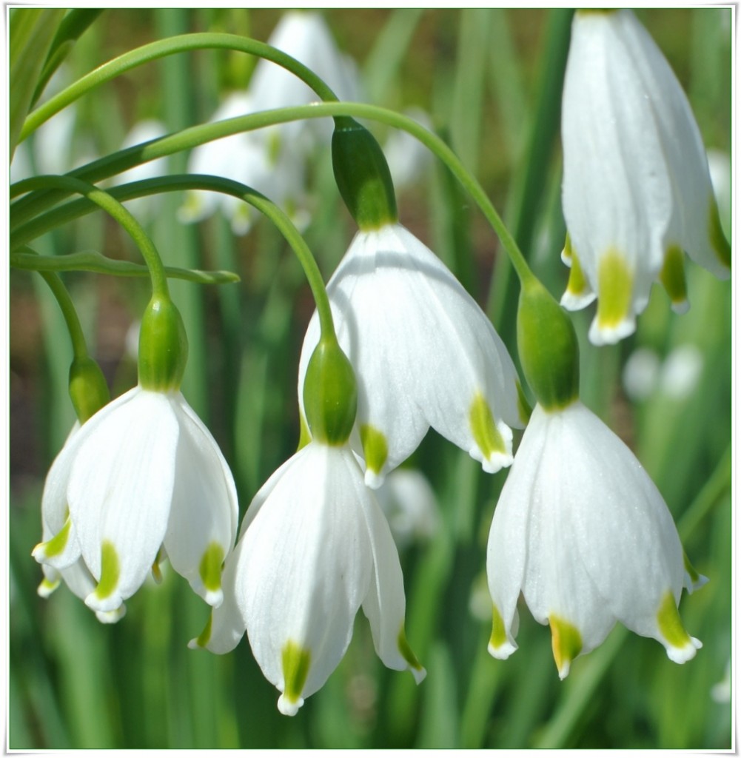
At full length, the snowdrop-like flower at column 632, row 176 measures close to 0.8 inches.
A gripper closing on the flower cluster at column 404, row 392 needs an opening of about 1.9 inches.
